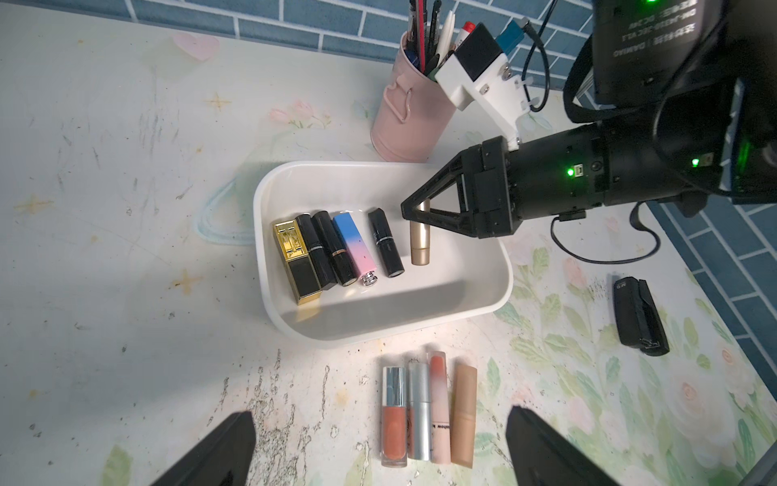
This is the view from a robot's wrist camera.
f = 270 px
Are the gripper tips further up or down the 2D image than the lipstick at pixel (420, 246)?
down
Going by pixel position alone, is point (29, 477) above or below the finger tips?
below
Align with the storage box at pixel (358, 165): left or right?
left
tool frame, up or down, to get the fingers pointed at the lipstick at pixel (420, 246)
down
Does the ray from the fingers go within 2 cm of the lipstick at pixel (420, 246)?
nope
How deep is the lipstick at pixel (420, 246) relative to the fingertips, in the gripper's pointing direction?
181 mm
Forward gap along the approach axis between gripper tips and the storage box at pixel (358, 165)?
232 mm
